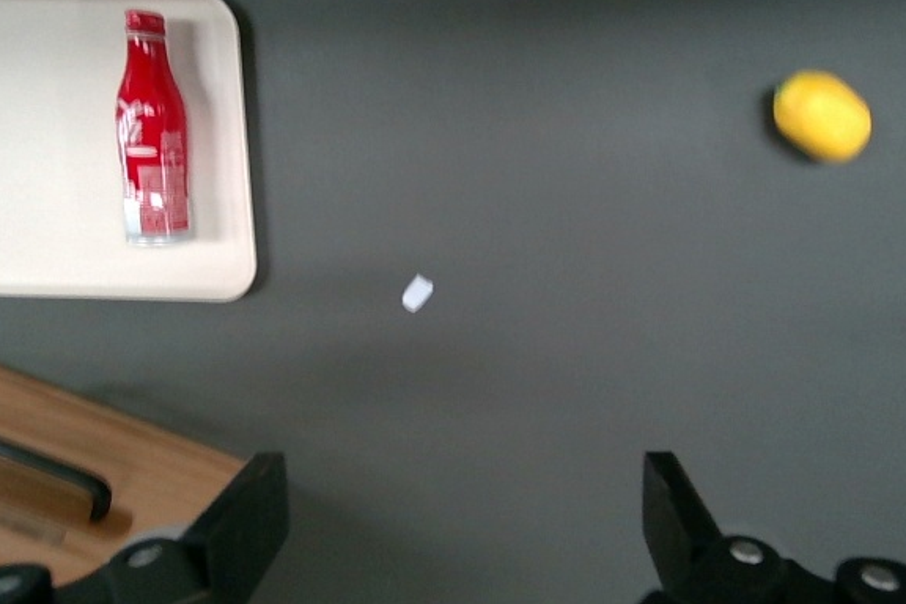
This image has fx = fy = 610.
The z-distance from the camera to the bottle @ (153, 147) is 0.50 metres.
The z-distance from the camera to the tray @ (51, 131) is 0.54 metres.
